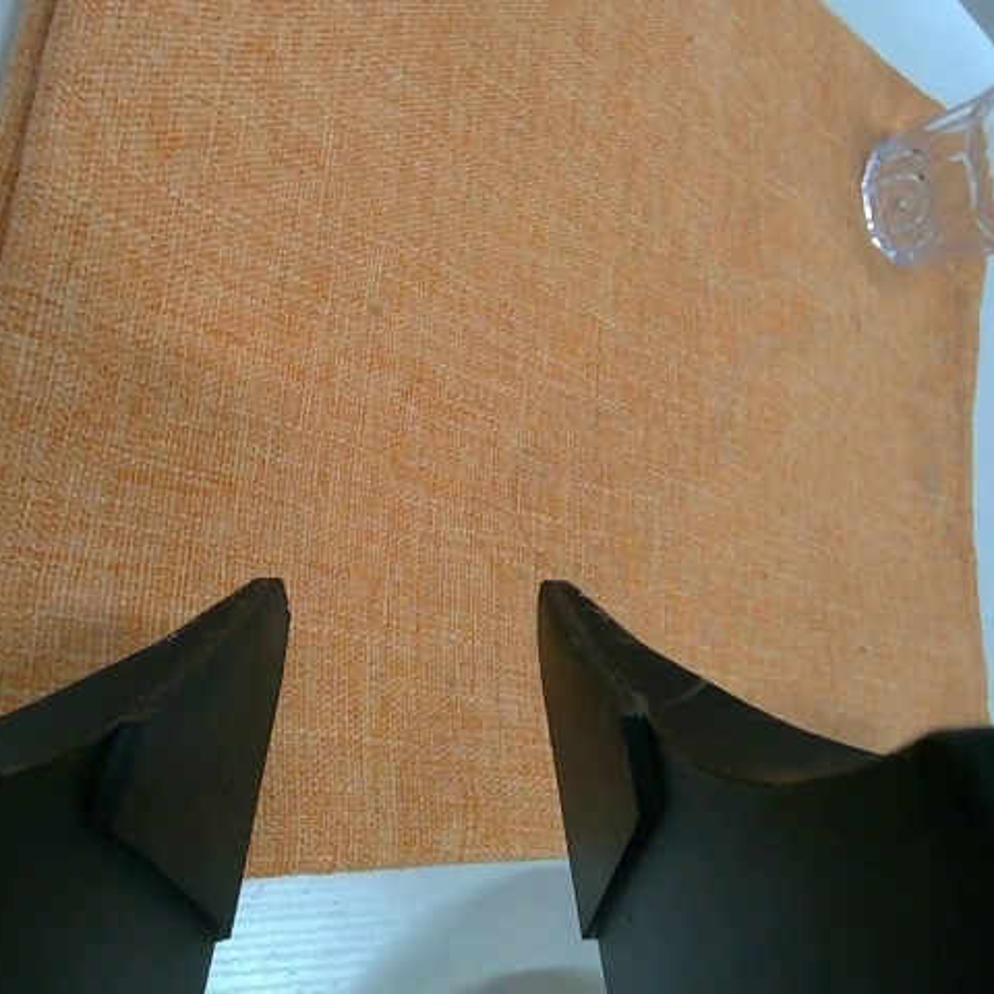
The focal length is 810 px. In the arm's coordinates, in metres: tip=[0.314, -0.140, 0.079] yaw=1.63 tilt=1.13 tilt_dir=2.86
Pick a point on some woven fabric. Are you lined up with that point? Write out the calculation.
Woven fabric: pixel (415, 311)
Going straight down, the gripper lands at: (281, 601)
Error right in the picture ~ 0.039 m
Error up in the picture ~ 0.084 m
Picture right, in the arm's axes = (cos(yaw), sin(yaw)) = (cos(1.63), sin(1.63)) = (-0.059, 0.998)
Picture up, in the arm's axes = (-sin(yaw), cos(yaw)) = (-0.998, -0.059)
Move = error right * picture right + error up * picture up = 0.039 * (-0.059, 0.998) + 0.084 * (-0.998, -0.059) = (-0.086, 0.034) m
Target = tip + move = (0.314, -0.140) + (-0.086, 0.034) = (0.228, -0.106) m
Distance to move = sqrt((-0.086)**2 + 0.034**2) = 0.092 m
Lined up (within 0.02 m)? 0.092 >= 0.02, so no
